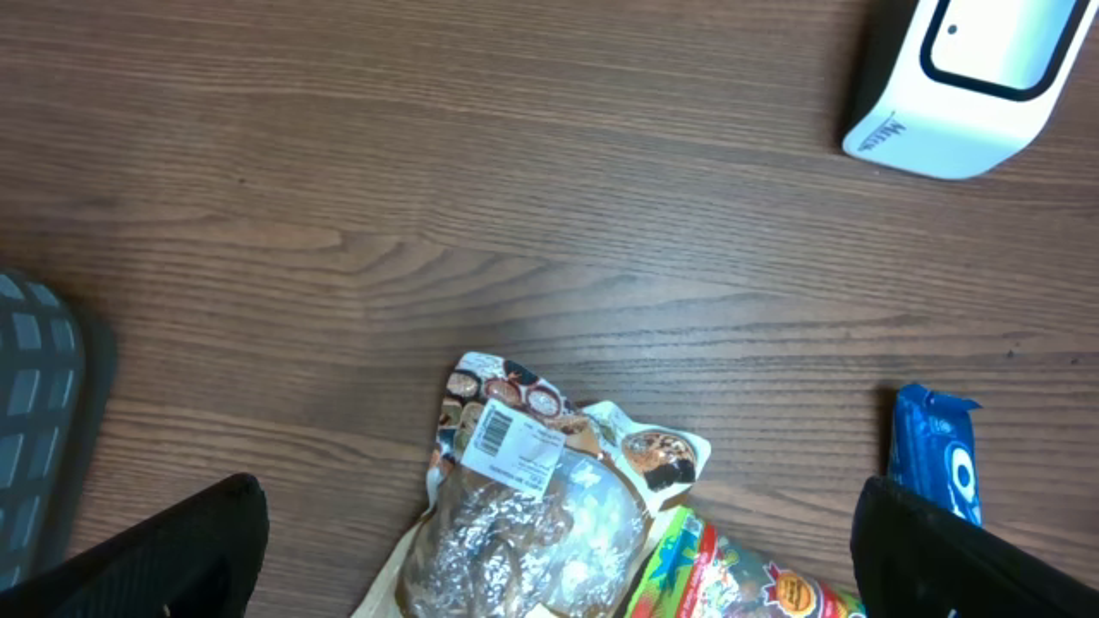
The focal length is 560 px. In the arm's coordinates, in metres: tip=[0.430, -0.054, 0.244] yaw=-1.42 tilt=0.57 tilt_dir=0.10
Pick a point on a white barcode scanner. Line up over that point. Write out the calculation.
White barcode scanner: pixel (971, 59)
Where the gripper would land: (537, 414)
Offset right in the picture ≈ 0.229 m
Offset up in the picture ≈ 0.193 m
Picture right, in the arm's axes = (cos(yaw), sin(yaw)) = (cos(-1.42), sin(-1.42)) = (0.150, -0.989)
Picture up, in the arm's axes = (-sin(yaw), cos(yaw)) = (0.989, 0.150)
Move = offset right × picture right + offset up × picture up = 0.229 × (0.150, -0.989) + 0.193 × (0.989, 0.150) = (0.225, -0.198) m
New position = tip + move = (0.430, -0.054) + (0.225, -0.198) = (0.655, -0.252) m
Length of the move = √(0.225² + (-0.198)²) = 0.300 m
Lined up to begin with (within 0.02 m)? 0.300 ≥ 0.02, so no
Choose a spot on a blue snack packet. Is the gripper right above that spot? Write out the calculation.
Blue snack packet: pixel (933, 462)
Where the gripper would land: (537, 414)
Offset right in the picture ≈ 0.223 m
Offset up in the picture ≈ -0.025 m
Picture right, in the arm's axes = (cos(yaw), sin(yaw)) = (cos(-1.42), sin(-1.42)) = (0.150, -0.989)
Picture up, in the arm's axes = (-sin(yaw), cos(yaw)) = (0.989, 0.150)
Move = offset right × picture right + offset up × picture up = 0.223 × (0.150, -0.989) + (-0.025) × (0.989, 0.150) = (0.009, -0.224) m
New position = tip + move = (0.430, -0.054) + (0.009, -0.224) = (0.439, -0.278) m
Length of the move = √(0.009² + (-0.224)²) = 0.224 m
Lined up (within 0.02 m)? 0.224 ≥ 0.02, so no
